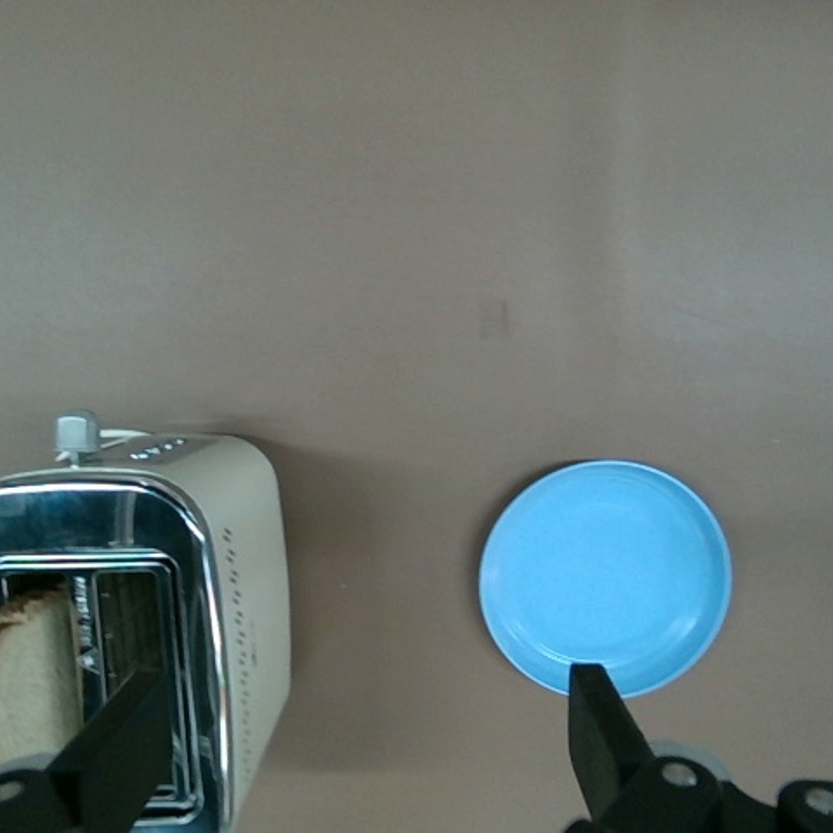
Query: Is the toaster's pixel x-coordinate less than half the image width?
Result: yes
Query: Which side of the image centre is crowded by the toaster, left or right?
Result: left
